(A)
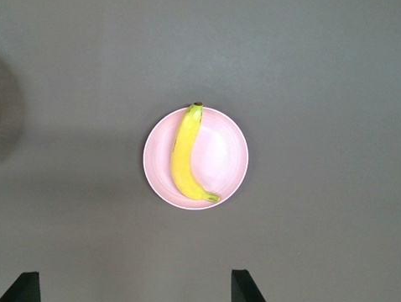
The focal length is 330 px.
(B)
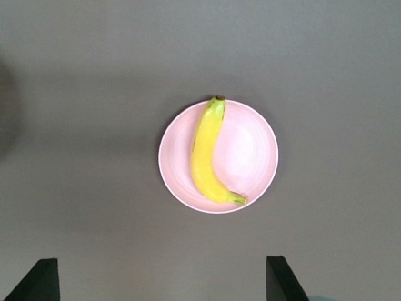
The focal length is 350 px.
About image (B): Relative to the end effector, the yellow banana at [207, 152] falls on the right.
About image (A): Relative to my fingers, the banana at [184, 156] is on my right.
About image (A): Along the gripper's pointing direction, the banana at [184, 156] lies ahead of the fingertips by 0.436 m.
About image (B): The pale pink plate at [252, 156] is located 0.446 m from the end effector's fingertips.
